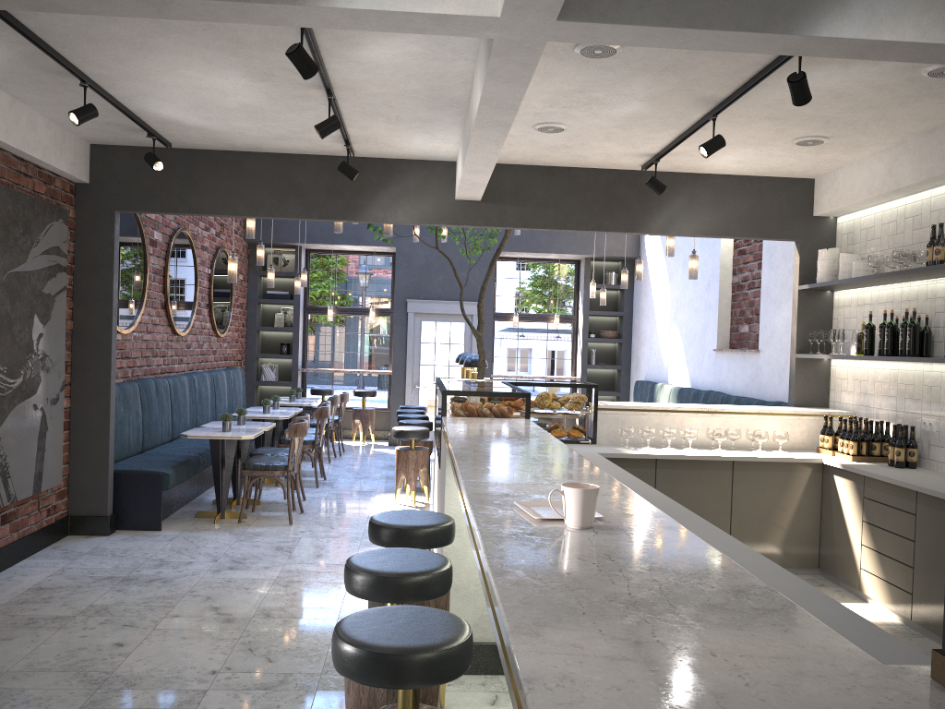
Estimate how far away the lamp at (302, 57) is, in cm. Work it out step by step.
Endpoints: (300, 28), (317, 73)
Physical size: about 21.1 cm
Size in pixels = sqrt((317 - 300)^2 + (73 - 28)^2) = 48 px
Focal length: about 820 px
Depth = focal length * physical size / size in pixels = 820 * 21.1 / 48 = 360.5 cm
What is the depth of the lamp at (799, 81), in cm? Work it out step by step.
Endpoints: (798, 56), (810, 101)
Physical size: about 21.5 cm
Size in pixels = sqrt((810 - 798)^2 + (101 - 56)^2) = 47 px
Depth = focal length * physical size / size in pixels = 820 * 21.5 / 47 = 375.1 cm
